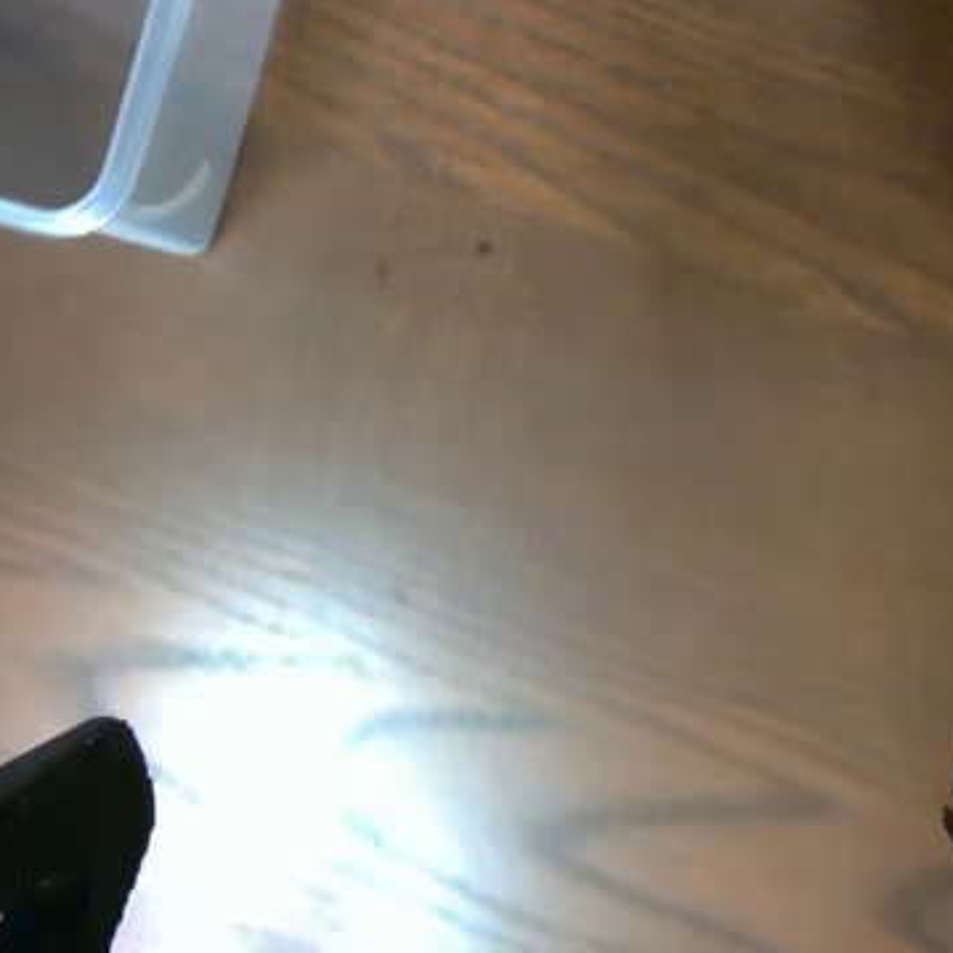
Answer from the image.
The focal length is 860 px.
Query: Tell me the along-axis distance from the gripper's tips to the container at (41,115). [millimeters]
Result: about 267 mm
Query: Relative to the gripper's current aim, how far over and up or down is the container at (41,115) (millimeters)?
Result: left 184 mm, up 60 mm
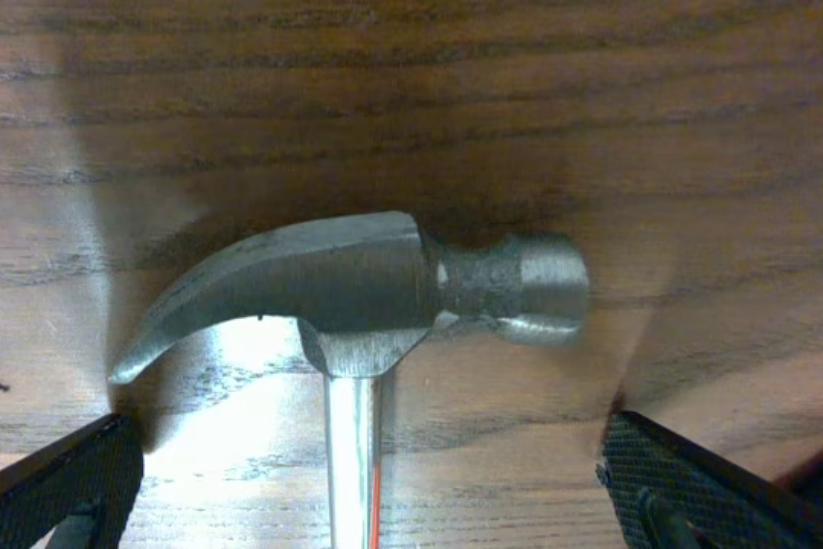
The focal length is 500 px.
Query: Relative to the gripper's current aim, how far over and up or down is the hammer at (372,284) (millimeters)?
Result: right 2 mm, up 43 mm
